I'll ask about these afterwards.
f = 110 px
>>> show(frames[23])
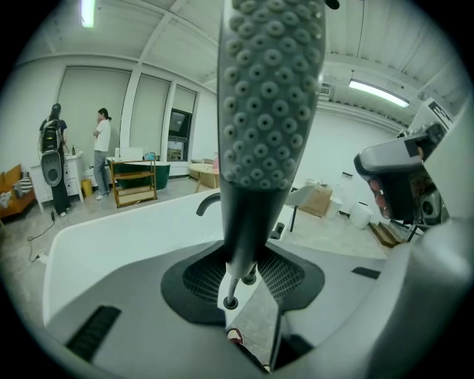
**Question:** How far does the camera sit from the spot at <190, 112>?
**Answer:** 2.67 m

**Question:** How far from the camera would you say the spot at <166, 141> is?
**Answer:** 2.36 m

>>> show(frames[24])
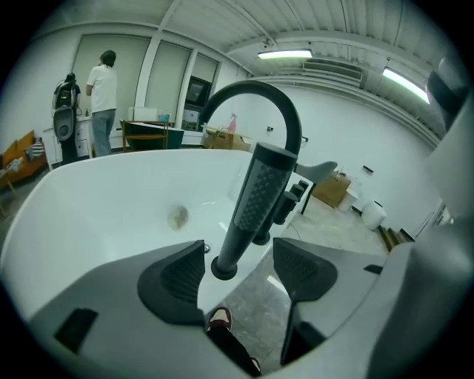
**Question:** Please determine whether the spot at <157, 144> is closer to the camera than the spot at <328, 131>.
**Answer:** yes

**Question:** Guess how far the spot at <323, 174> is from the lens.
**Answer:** 0.91 m

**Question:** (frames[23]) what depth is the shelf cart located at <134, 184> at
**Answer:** 1.55 m

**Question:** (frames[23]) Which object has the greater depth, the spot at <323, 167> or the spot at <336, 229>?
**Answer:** the spot at <323, 167>

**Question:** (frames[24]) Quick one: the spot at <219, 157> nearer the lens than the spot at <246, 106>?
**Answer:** yes

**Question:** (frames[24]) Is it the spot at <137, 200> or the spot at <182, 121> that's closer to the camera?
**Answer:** the spot at <137, 200>

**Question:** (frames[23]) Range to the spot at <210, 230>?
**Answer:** 1.03 m

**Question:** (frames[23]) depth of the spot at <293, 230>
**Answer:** 1.52 m

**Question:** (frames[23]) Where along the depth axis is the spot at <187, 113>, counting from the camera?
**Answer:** 2.59 m

